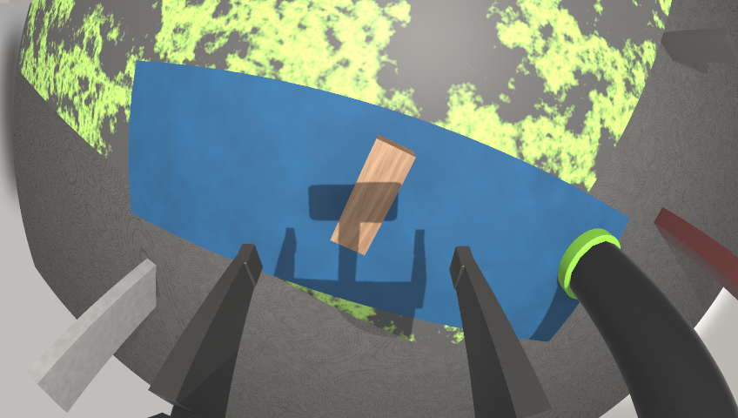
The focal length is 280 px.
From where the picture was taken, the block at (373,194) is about 223 mm away.
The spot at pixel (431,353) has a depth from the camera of 1582 mm.
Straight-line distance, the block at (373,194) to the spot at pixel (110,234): 2435 mm.
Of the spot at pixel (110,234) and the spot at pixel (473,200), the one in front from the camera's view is the spot at pixel (473,200).
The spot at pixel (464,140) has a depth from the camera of 228 mm.
